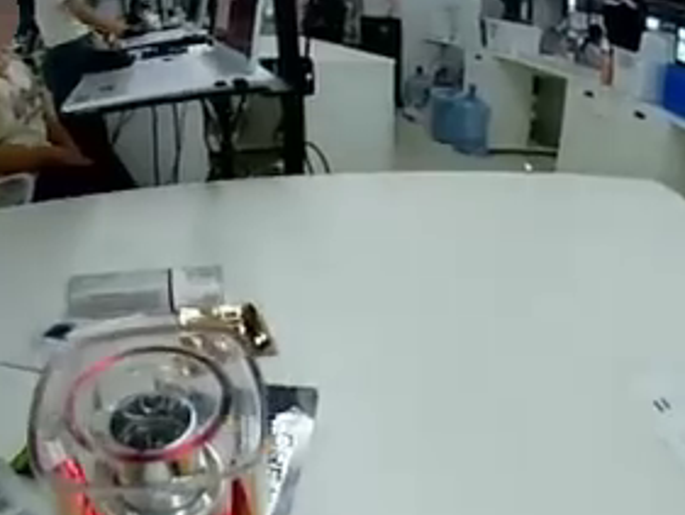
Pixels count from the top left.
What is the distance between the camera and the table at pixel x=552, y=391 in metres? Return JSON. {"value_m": 0.336}
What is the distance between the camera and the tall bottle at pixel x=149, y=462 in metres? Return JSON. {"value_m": 0.076}
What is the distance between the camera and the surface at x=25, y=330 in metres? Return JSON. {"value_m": 0.342}
